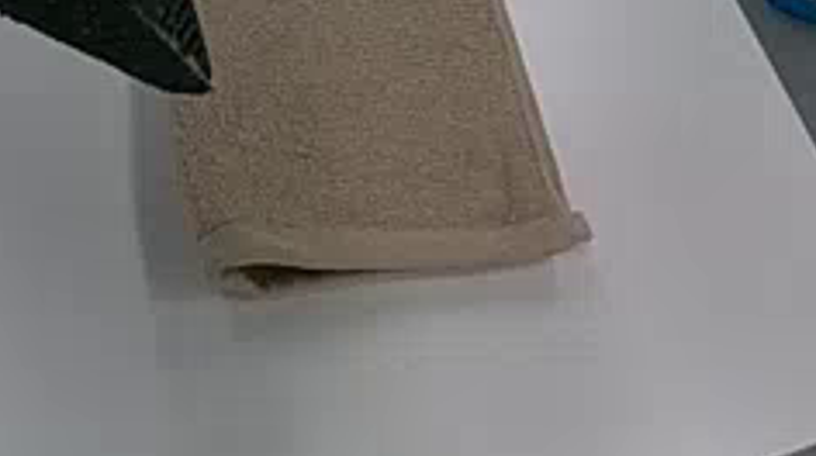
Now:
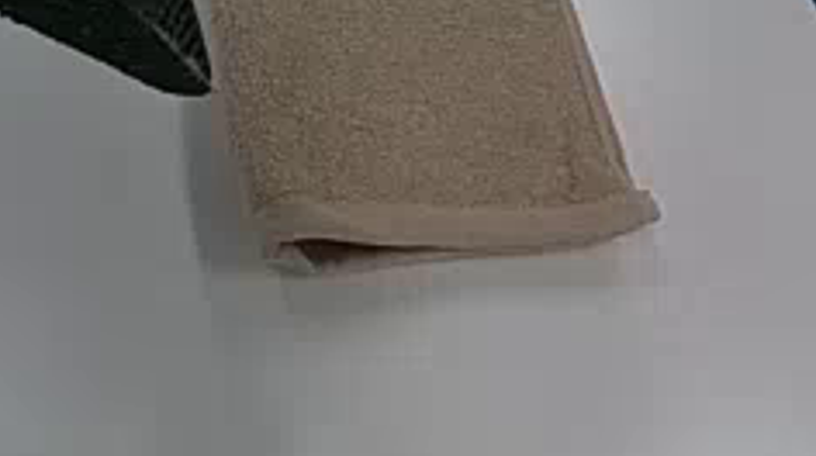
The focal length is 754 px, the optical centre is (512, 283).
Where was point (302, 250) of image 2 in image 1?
[247, 275]
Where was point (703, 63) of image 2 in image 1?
[640, 86]
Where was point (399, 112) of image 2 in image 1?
[343, 139]
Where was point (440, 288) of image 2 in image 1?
[382, 308]
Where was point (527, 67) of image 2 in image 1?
[468, 93]
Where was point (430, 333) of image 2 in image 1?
[371, 351]
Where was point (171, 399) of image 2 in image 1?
[120, 419]
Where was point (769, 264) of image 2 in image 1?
[700, 278]
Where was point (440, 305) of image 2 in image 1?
[381, 324]
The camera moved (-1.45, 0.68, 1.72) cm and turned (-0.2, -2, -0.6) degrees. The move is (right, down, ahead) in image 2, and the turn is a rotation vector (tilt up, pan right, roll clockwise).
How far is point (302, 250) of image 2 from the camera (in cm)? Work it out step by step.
Same point in image 1: (247, 275)
Lens distortion: small
Corrected for the turn = (247, 275) rotated by (0.2, 2, 0.6) degrees = (276, 270)
Parallax in x = 276 - 302 = -26 px
Pixels from centre = 276 - 512 = -236 px
Depth = (focal length × move right - pixels from centre × move ahead) / parallax = (754 × (-1.45) - (-236) × 1.72) / (-26) = (-1093.3 - (-405.92)) / (-26) = -687.38 / (-26) = 26.4 cm
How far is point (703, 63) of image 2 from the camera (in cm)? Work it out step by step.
Same point in image 1: (640, 86)
Lens distortion: small
Corrected for the turn = (640, 86) rotated by (0.2, 2, 0.6) degrees = (669, 83)
Parallax in x = 669 - 703 = -34 px
Pixels from centre = 669 - 512 = 157 px
Depth = (focal length × move right - pixels from centre × move ahead) / parallax = (754 × (-1.45) - 157 × 1.72) / (-34) = (-1093.3 - 270.04) / (-34) = -1363.34 / (-34) = 40.1 cm
